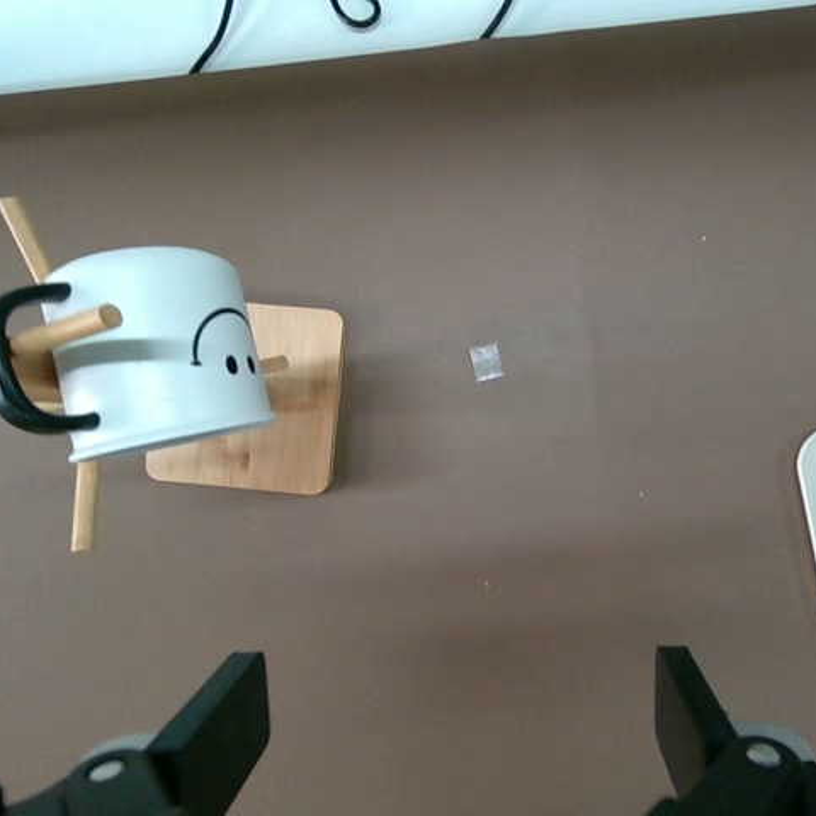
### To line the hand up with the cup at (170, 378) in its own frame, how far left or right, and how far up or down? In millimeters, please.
Shift 140 mm to the left and 67 mm up.

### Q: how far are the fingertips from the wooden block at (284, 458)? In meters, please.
Distance is 0.45 m.

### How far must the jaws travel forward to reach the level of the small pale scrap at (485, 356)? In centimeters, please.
42 cm along the approach axis.

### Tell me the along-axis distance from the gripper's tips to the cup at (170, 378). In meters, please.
Roughly 0.13 m ahead of the tips.

